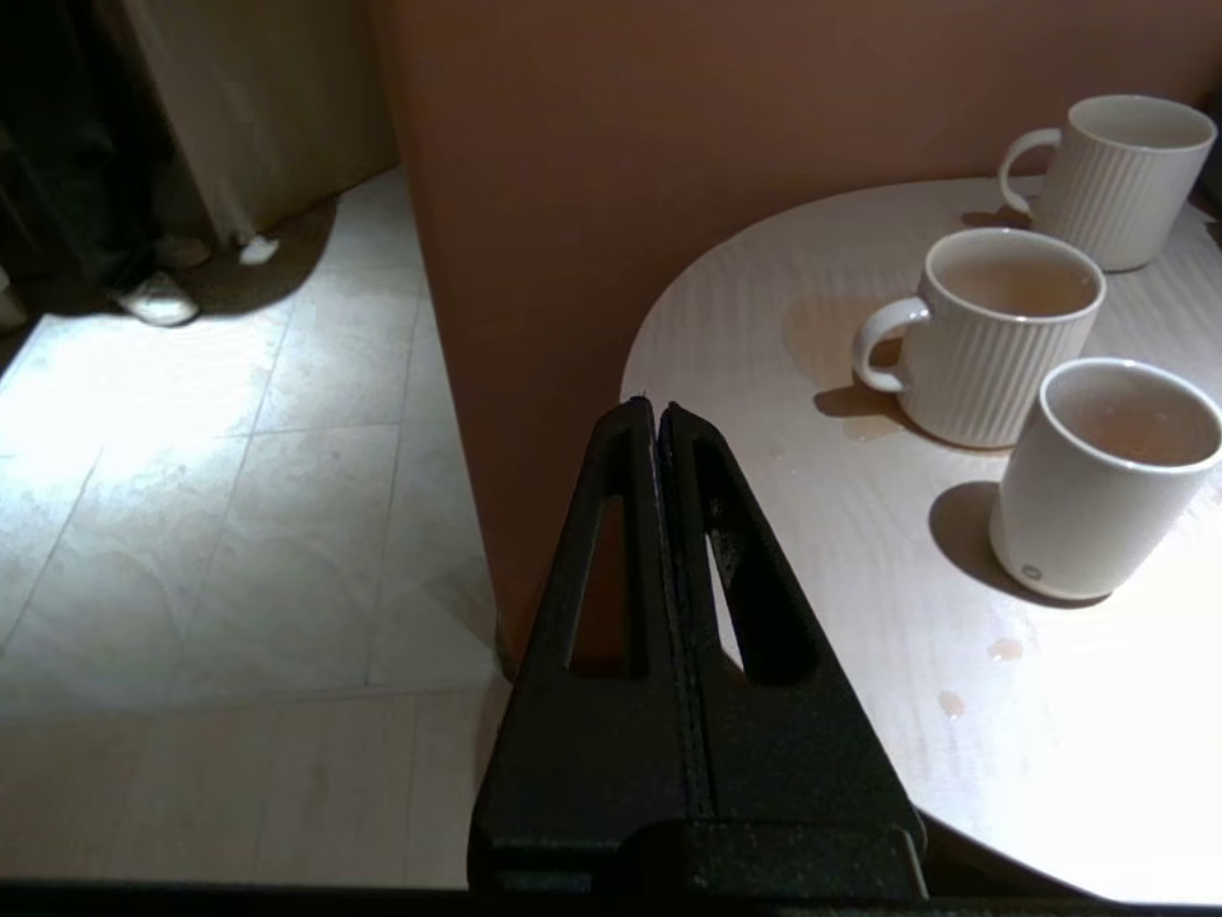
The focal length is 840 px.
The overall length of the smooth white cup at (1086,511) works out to 11.8 centimetres.
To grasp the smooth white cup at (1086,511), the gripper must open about 8.0 centimetres.
